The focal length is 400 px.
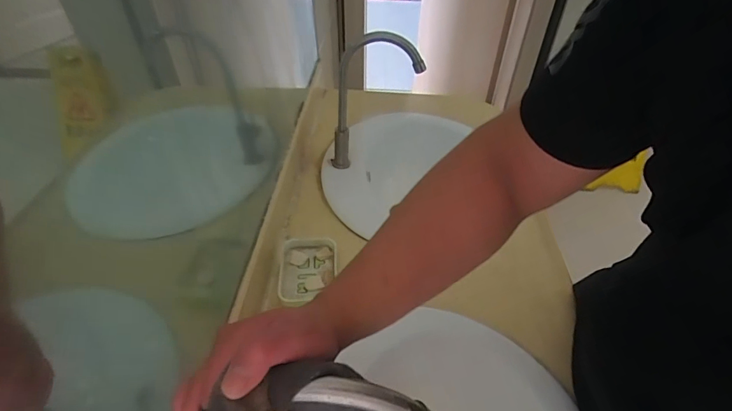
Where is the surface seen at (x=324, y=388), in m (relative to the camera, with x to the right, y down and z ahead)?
(-0.027, 0.118, 0.259)

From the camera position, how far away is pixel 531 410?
609 mm

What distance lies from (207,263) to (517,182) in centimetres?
54.8

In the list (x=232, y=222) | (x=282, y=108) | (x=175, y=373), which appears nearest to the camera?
(x=175, y=373)

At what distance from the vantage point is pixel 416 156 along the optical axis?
3.312 feet

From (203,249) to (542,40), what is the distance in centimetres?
126.8

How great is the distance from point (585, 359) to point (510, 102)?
127.1 centimetres

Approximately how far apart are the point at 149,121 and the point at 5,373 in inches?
33.93

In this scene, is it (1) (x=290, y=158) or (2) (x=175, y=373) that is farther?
(1) (x=290, y=158)

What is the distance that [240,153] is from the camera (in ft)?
3.081

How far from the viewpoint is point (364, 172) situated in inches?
37.02

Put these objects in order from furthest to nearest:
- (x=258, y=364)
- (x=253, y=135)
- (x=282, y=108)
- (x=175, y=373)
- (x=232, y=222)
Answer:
1. (x=282, y=108)
2. (x=253, y=135)
3. (x=232, y=222)
4. (x=175, y=373)
5. (x=258, y=364)

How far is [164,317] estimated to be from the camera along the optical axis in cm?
59.8

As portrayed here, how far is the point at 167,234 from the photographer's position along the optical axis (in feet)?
2.574

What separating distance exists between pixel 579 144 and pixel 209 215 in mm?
690

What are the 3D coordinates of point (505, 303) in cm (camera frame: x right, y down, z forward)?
(23.2, 16.3, 66.6)

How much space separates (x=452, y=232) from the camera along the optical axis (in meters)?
0.367

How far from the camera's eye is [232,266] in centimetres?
71.9

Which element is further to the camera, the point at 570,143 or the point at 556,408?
the point at 556,408

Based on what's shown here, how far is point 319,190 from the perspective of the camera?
0.902 meters

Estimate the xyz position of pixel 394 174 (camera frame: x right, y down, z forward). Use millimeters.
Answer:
(70, -78, 997)

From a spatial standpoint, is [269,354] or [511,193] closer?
[269,354]

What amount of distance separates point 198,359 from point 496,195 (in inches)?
19.51
